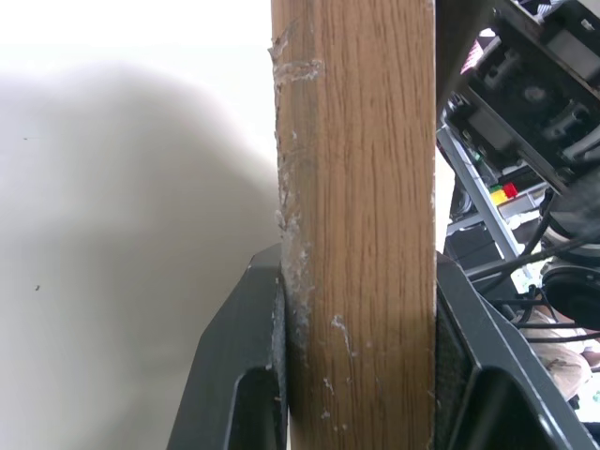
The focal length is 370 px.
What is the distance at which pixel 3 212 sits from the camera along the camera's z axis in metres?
0.094

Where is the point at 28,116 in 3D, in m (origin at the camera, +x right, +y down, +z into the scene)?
(-0.080, -0.033, 0.108)

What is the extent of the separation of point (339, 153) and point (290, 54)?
2.0cm

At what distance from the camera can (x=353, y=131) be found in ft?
0.206

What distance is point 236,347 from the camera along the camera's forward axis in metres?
0.057

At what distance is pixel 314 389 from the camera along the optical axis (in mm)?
64

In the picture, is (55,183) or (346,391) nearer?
(346,391)

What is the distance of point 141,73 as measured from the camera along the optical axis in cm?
14.4

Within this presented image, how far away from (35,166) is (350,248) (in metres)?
0.096

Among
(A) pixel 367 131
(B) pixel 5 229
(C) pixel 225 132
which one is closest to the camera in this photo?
(A) pixel 367 131

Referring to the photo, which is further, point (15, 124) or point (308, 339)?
point (15, 124)

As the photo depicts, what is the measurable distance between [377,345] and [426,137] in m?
0.037

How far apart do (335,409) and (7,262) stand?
0.283 ft

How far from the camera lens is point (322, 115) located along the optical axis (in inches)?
2.47

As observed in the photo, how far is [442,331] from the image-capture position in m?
0.062

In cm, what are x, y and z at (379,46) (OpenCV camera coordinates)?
(1.4, -3.1, 6.3)

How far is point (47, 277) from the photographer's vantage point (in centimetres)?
9.6

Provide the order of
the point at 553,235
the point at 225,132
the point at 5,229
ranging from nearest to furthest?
the point at 5,229 → the point at 225,132 → the point at 553,235

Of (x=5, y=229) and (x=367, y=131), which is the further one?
(x=5, y=229)

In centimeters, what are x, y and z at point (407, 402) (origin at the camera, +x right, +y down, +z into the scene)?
(1.9, 3.1, 6.4)

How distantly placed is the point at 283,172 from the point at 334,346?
0.104 feet

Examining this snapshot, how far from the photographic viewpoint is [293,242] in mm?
65

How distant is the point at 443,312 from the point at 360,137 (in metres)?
0.034
